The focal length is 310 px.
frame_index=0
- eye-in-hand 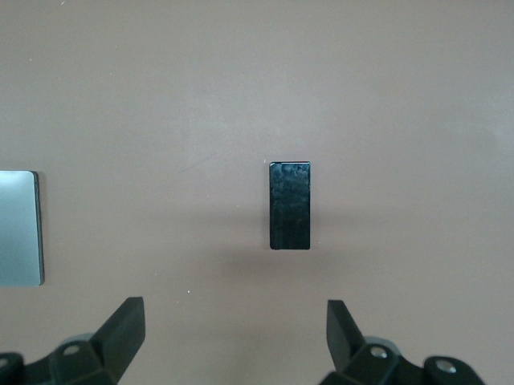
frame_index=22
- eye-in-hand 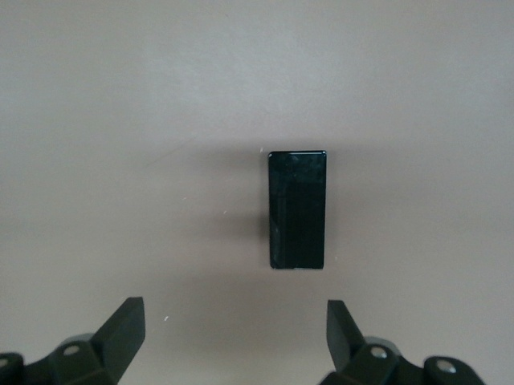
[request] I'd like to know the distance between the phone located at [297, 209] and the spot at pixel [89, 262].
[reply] 11.4 inches.
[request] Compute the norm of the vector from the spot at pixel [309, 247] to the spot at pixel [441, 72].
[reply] 10.3 inches.
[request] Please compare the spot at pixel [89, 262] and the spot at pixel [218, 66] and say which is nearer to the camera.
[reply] The spot at pixel [218, 66].
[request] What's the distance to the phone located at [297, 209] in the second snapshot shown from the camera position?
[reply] 15.2 inches.
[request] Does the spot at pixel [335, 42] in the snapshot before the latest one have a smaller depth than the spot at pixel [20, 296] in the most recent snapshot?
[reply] Nope.
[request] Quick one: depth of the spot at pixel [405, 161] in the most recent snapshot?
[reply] 15.1 inches.
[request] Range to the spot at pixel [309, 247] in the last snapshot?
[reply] 15.8 inches.
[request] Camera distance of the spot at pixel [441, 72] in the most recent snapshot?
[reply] 14.1 inches.
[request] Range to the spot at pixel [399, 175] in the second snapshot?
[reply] 15.3 inches.
